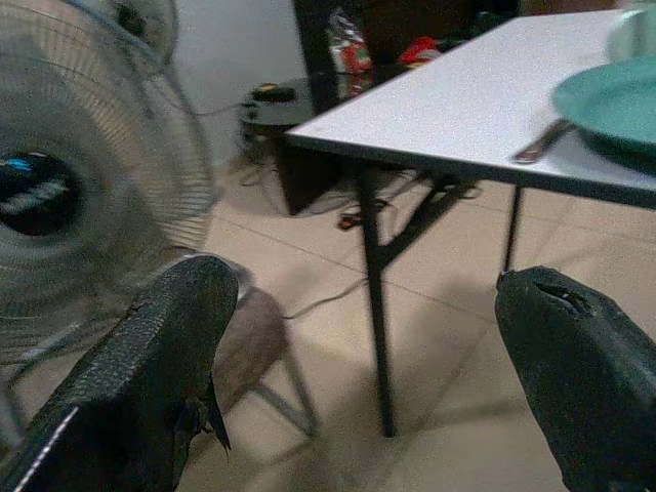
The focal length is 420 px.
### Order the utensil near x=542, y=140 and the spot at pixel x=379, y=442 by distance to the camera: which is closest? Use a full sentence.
Weighing the utensil near x=542, y=140 against the spot at pixel x=379, y=442 for camera distance, the nearer is the utensil near x=542, y=140.

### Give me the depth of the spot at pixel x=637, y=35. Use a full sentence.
The spot at pixel x=637, y=35 lies at roughly 426 mm from the camera.

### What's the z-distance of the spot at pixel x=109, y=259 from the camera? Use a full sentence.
The z-distance from the camera to the spot at pixel x=109, y=259 is 554 mm.

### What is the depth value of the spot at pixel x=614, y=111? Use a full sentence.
The spot at pixel x=614, y=111 appears at a camera distance of 373 mm.

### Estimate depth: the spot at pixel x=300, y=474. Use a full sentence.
The picture puts the spot at pixel x=300, y=474 at a depth of 832 mm.

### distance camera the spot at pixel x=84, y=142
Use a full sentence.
Seen from the camera, the spot at pixel x=84, y=142 lies at a depth of 486 mm.

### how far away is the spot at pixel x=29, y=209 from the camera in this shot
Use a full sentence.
The spot at pixel x=29, y=209 lies at roughly 444 mm from the camera.

